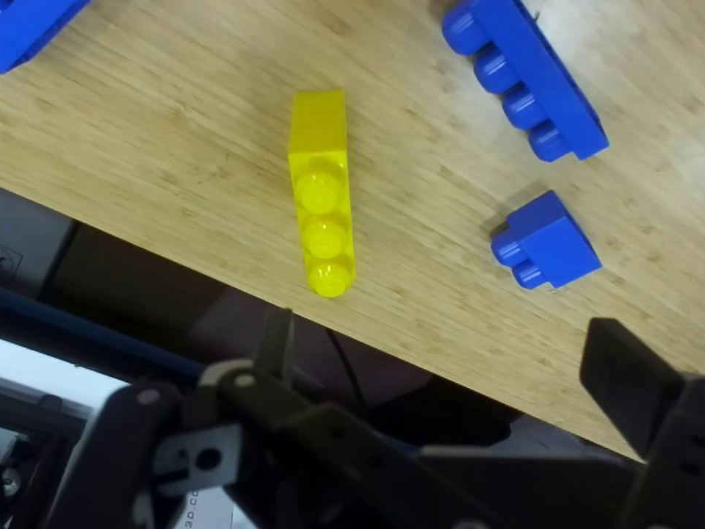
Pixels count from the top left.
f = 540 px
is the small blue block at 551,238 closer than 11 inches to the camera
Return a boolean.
false
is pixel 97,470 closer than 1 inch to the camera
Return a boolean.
false
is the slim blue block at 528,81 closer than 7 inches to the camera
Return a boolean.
false
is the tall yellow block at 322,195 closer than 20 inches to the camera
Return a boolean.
true
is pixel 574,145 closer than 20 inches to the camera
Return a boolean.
true
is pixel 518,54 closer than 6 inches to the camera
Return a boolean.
false
